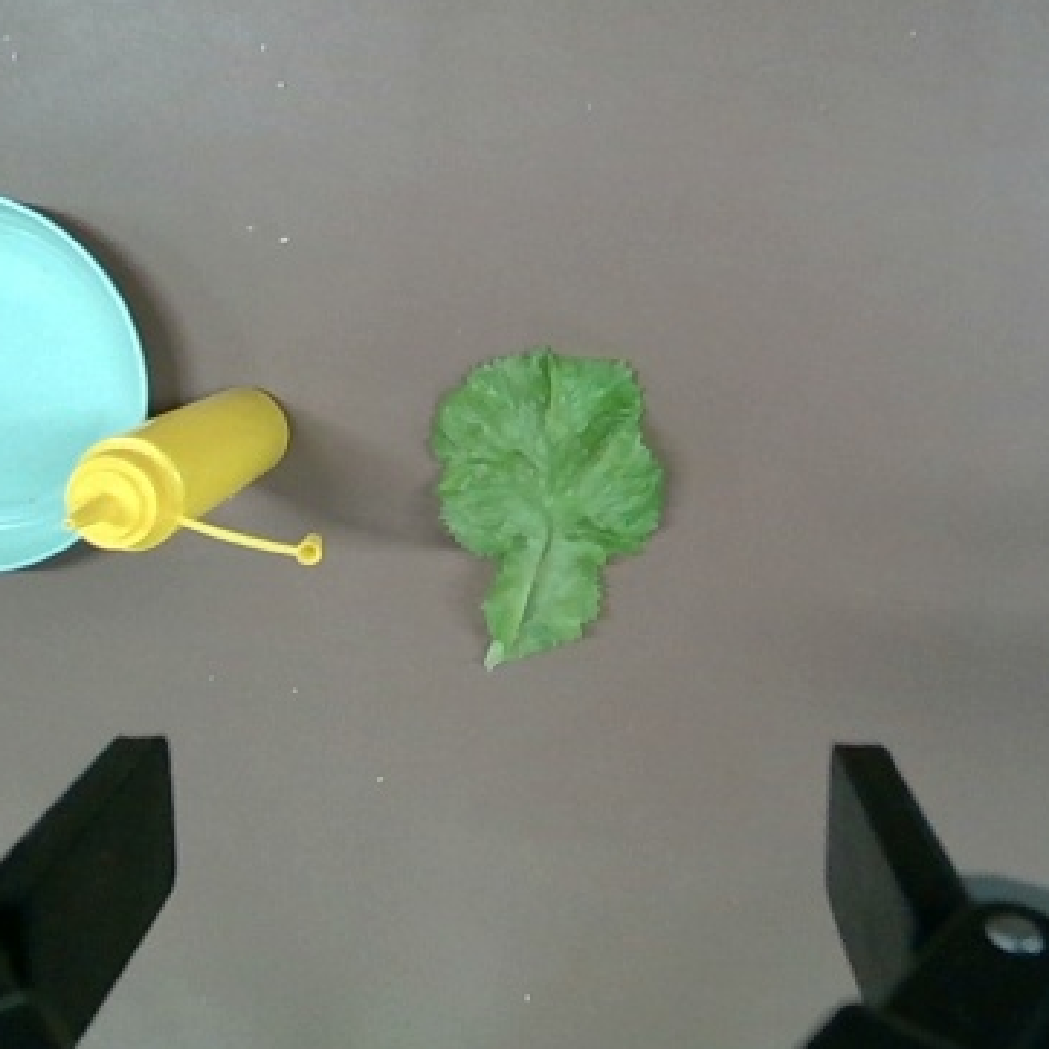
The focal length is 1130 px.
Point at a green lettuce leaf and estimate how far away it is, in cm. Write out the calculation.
Pixel: (554, 479)
Edge pixels: (517, 357), (586, 623)
Span in pixels = √((586 - 517)² + (623 - 357)²) = 275 px
Real span ≈ 14.3 cm
Depth = focal length · real span / span in pixels = 1130 · 14.3 / 275 = 58.8 cm
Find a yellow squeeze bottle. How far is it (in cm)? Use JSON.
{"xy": [143, 488], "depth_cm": 43.8}
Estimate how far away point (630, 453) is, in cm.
56.2
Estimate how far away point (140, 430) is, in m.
0.464
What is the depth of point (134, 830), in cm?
13.8
